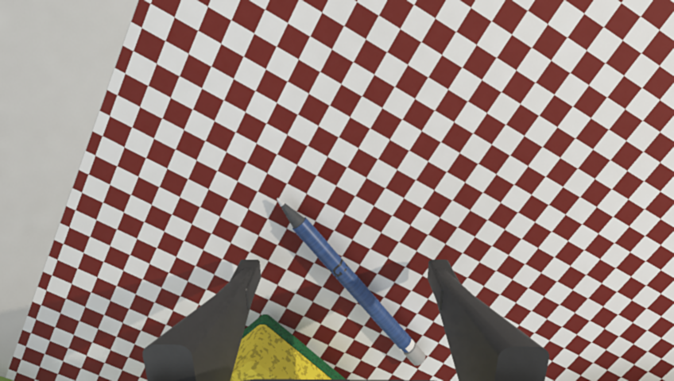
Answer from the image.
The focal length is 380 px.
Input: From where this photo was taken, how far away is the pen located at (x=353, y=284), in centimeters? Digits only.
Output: 15.9
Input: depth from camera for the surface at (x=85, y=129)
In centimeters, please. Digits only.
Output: 14.6
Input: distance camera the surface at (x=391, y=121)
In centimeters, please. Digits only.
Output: 14.4
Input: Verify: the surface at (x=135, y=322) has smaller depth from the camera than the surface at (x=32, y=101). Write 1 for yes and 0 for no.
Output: 0
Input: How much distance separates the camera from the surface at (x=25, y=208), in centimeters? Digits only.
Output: 15.6
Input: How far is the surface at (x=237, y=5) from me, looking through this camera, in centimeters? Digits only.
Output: 13.1
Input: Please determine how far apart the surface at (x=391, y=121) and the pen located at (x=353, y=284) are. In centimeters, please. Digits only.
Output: 6.8
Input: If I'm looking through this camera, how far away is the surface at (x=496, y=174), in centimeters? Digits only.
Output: 15.1
